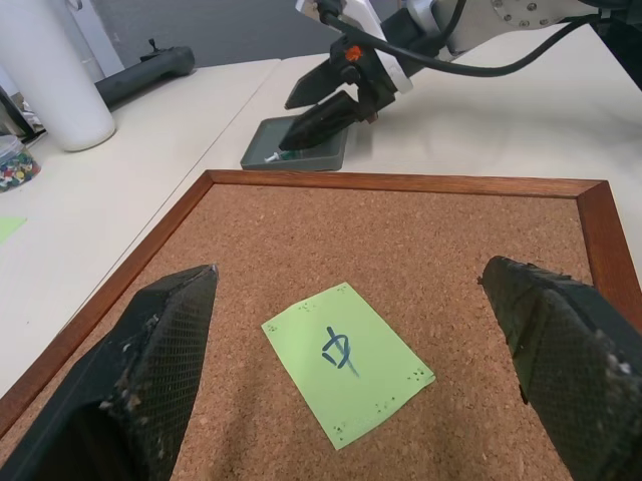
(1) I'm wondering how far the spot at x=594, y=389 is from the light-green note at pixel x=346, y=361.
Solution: 130 millimetres.
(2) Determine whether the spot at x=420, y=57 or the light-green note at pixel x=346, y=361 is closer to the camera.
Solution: The light-green note at pixel x=346, y=361.
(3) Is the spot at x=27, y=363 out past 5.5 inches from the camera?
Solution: Yes.
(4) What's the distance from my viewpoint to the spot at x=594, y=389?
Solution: 62 millimetres.
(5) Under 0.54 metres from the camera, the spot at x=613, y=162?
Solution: Yes.
